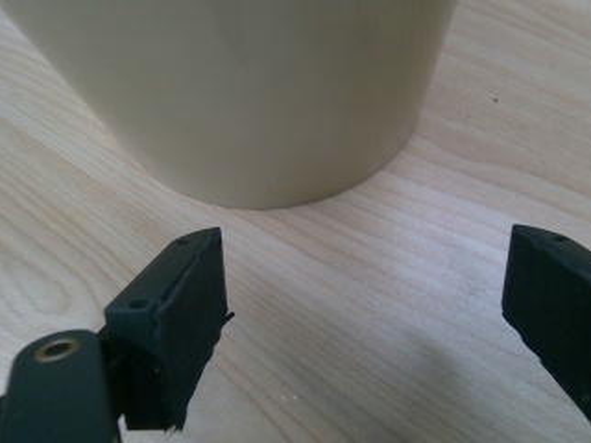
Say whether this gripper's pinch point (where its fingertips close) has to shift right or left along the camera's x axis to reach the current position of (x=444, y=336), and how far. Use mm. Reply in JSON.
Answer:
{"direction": "right", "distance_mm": 28}

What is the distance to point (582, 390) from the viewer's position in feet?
0.220

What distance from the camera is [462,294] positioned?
12.8cm

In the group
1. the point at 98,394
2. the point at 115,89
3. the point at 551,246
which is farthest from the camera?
the point at 115,89

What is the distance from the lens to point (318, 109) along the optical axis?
0.106 metres

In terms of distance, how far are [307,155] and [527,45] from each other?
0.140 metres

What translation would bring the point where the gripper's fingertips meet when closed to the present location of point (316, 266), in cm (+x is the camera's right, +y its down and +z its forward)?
(-1.1, 0.9, 2.6)

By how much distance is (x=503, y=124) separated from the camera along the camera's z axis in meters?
0.161

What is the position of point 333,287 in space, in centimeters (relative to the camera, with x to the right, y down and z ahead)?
(1.3, 2.2, 13.3)

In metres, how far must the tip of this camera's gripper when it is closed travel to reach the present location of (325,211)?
0.038

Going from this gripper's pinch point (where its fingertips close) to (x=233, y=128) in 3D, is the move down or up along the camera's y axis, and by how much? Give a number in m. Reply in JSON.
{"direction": "up", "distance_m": 0.031}

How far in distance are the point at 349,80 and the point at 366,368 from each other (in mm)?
83

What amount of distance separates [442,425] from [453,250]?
2.21 inches

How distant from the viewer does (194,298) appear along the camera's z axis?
3.09 inches

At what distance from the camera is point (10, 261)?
0.148 metres

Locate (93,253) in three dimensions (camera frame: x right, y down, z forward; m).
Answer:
(-0.070, 0.011, 0.146)

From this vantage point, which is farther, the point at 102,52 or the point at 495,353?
the point at 495,353

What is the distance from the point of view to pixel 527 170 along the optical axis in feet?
0.489

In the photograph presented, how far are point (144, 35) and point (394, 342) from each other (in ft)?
0.345

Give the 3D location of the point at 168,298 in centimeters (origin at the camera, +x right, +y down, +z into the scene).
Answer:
(-2.1, 1.3, 6.8)

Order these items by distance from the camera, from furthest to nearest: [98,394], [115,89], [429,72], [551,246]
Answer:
[429,72] → [115,89] → [551,246] → [98,394]

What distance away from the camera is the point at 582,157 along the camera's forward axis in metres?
0.150

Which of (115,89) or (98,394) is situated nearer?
(98,394)

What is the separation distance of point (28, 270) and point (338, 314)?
10.7 centimetres

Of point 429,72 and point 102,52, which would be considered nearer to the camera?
point 102,52

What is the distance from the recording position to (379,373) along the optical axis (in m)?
0.119

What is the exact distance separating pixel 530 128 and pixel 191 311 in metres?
0.154
